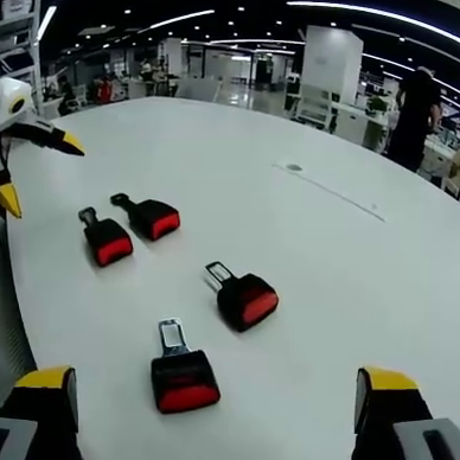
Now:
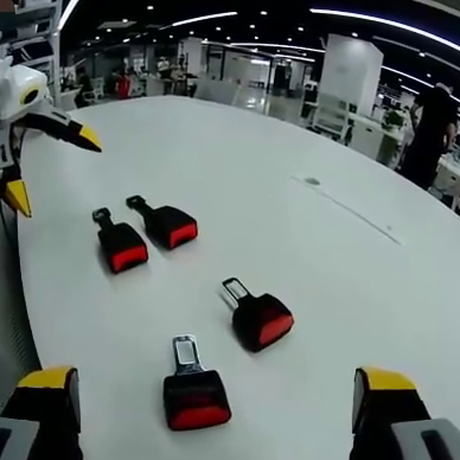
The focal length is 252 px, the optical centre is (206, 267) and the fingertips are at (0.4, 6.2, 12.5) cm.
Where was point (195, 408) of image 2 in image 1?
[183, 388]
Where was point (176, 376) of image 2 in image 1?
[163, 358]
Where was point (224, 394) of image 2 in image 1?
[212, 373]
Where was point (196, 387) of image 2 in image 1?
[183, 367]
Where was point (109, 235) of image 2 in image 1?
[95, 231]
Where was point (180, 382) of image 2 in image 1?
[167, 363]
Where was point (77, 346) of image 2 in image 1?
[69, 341]
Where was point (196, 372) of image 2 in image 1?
[182, 353]
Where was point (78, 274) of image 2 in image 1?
[66, 270]
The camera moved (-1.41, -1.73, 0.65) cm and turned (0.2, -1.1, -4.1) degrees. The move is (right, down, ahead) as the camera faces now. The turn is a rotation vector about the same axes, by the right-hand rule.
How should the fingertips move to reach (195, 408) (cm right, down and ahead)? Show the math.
Same point in image 1: (183, 388)
Lens distortion: too large to triangulate
Depth by eye ~ 18.2 cm
Right of the camera ~ -0.9 cm
Down from the camera ~ 11.5 cm
Offset = (right, down, depth) - fingertips = (-0.9, 11.5, 18.2) - (0.4, 6.2, 12.5) = (-1.3, 5.3, 5.7) cm
Between the fingers? no
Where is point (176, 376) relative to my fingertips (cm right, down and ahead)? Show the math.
Same point in image 1: (163, 358)
Lens distortion: too large to triangulate
Depth by eye ~ 20.9 cm
Right of the camera ~ -2.7 cm
Down from the camera ~ 9.8 cm
Offset = (right, down, depth) - fingertips = (-2.7, 9.8, 20.9) - (0.4, 6.2, 12.5) = (-3.1, 3.6, 8.4) cm
Between the fingers? no
